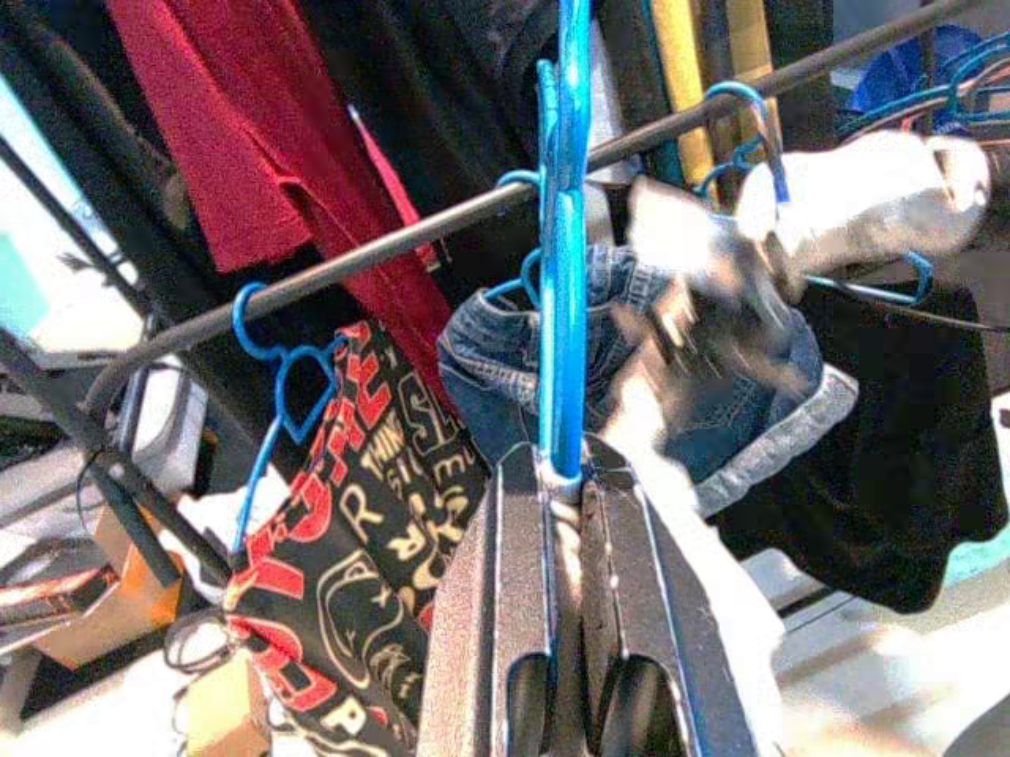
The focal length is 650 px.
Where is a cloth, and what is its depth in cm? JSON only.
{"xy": [332, 590], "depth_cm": 45.8}
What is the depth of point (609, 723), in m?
0.07
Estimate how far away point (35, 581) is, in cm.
106.1
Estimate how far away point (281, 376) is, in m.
0.50
